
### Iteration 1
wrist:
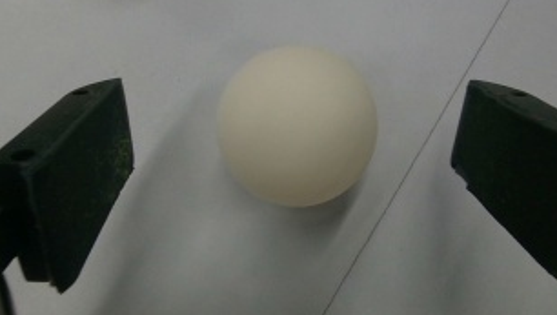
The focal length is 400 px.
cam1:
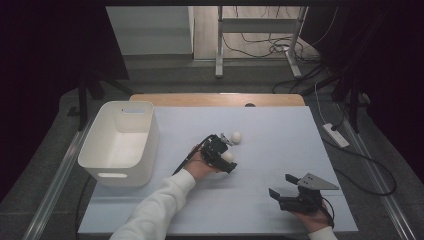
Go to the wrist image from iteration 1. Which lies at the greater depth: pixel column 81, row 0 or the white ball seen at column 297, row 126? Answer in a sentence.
From the camera's viewpoint, the farther of pixel column 81, row 0 and the white ball seen at column 297, row 126 is pixel column 81, row 0.

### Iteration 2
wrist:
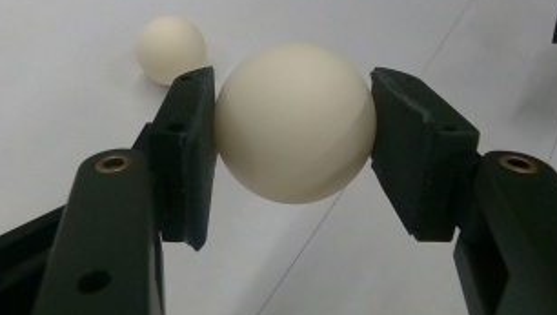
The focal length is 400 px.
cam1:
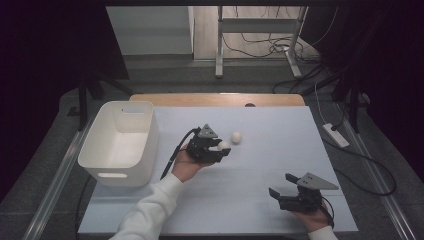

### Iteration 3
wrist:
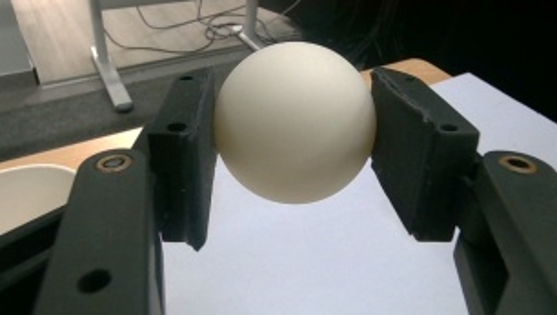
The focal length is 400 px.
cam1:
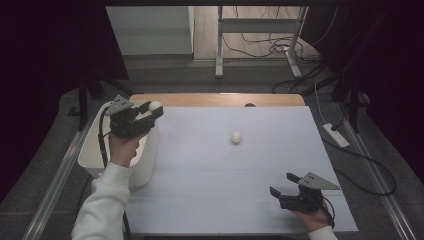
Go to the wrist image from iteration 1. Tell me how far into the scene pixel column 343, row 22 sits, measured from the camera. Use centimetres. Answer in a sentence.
The range from the camera to pixel column 343, row 22 is 13.1cm.
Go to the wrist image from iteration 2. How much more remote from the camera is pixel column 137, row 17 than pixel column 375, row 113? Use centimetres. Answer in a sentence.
With pixel column 375, row 113 set to zero depth, pixel column 137, row 17 sits at 15.1cm.
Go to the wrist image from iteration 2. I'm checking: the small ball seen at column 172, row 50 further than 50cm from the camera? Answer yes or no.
No.
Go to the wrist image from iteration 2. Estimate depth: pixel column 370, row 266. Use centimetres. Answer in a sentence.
The estimated depth of pixel column 370, row 266 from the camera is 20.1cm.
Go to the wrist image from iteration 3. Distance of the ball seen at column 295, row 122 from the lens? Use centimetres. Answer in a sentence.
Seen from the camera, the ball seen at column 295, row 122 lies at a depth of 9.9cm.
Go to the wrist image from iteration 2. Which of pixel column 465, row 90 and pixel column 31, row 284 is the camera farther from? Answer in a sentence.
Of pixel column 465, row 90 and pixel column 31, row 284, the one with the larger depth is pixel column 465, row 90.
